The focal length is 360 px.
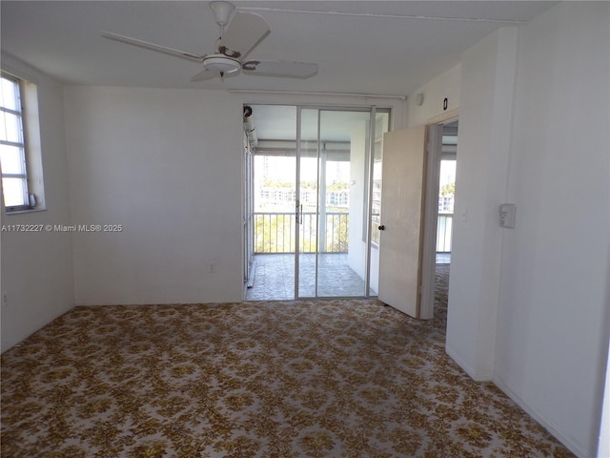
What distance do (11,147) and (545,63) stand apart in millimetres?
4448

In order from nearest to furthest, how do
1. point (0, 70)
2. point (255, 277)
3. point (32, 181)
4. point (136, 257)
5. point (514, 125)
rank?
point (514, 125) < point (0, 70) < point (32, 181) < point (136, 257) < point (255, 277)

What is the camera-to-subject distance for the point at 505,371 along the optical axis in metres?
2.60

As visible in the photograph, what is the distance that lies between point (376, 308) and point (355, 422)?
7.15 feet

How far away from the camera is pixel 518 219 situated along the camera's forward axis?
246 centimetres

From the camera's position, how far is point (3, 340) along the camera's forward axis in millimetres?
3096

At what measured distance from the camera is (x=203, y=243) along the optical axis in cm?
445

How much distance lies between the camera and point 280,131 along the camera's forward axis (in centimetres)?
633

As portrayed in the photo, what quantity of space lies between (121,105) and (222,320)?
9.04 feet

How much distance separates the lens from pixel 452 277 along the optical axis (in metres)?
3.08

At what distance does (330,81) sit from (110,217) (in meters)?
3.03

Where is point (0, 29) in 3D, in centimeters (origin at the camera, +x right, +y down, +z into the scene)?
(-220, -144, 257)

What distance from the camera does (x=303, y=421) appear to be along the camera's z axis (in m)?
2.27

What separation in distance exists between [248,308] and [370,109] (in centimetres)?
291

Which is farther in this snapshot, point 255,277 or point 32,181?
point 255,277

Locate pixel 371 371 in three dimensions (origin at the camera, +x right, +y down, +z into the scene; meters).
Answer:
(0.53, 1.15, 2.88)

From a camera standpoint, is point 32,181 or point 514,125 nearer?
point 514,125

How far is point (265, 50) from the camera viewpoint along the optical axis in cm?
297

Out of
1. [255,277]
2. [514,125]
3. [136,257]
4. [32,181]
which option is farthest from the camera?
[255,277]

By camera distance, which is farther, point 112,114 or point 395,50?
point 112,114

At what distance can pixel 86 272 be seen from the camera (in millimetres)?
4348

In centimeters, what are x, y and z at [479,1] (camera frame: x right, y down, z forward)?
(104, -135, 212)

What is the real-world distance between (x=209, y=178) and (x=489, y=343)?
3.41 m
